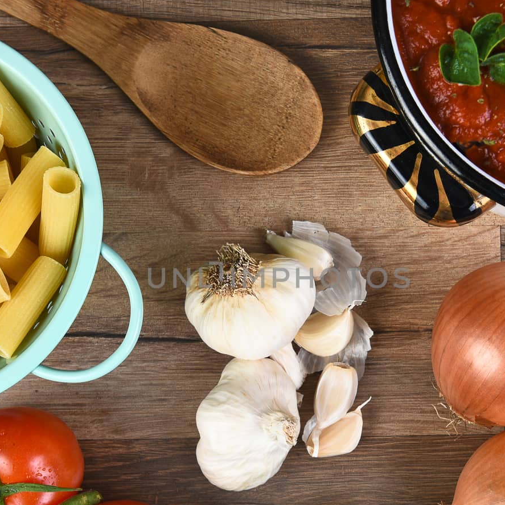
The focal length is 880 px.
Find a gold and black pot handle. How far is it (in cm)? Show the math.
Location: (410, 159)
Endpoints: (353, 91), (463, 224)
Apparent size = √((463 - 353)² + (224 - 91)²) = 173 px
Physical size ≈ 8.1 cm
Distance = focal length · physical size / apparent size = 880 · 8.1 / 173 = 41.2 cm
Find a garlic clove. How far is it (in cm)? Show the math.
Location: (302, 252)
Endpoints: (267, 235), (331, 266)
Apparent size = √((331 - 267)² + (266 - 235)²) = 71 px
Physical size ≈ 3.6 cm
Distance = focal length · physical size / apparent size = 880 · 3.6 / 71 = 44.6 cm
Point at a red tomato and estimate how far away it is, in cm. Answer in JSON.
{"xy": [15, 463], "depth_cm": 40.4}
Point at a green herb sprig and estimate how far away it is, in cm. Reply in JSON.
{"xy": [481, 54], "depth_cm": 33.4}
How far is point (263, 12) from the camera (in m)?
0.447
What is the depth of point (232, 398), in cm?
42.6
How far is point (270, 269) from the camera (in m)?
0.424
